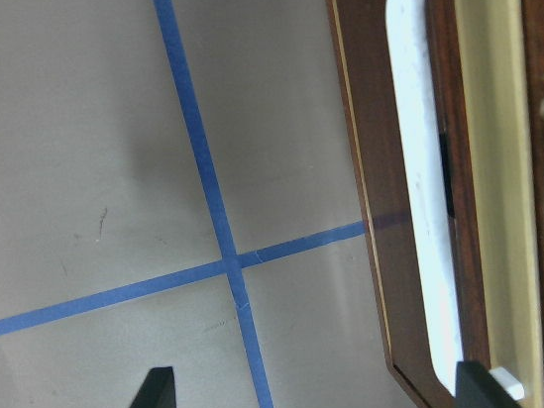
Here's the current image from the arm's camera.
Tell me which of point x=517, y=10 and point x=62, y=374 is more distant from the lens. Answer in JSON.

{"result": "point x=62, y=374"}

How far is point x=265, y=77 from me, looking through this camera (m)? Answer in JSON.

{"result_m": 0.300}

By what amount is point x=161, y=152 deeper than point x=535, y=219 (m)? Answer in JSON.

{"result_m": 0.146}

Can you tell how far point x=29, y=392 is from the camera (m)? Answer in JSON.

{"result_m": 0.325}

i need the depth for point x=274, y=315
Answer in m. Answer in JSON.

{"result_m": 0.346}

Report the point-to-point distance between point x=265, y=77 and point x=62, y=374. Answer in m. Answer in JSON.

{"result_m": 0.248}

